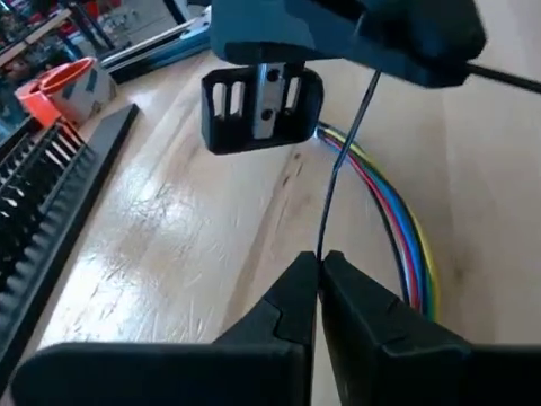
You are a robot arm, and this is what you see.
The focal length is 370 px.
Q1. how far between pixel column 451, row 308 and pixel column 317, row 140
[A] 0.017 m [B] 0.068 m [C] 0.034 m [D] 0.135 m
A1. D

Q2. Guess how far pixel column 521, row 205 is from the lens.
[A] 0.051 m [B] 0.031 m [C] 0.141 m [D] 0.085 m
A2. C

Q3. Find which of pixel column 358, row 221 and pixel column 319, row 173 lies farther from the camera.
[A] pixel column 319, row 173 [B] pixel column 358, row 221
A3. A

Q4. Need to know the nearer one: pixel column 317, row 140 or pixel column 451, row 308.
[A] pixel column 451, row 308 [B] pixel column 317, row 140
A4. A

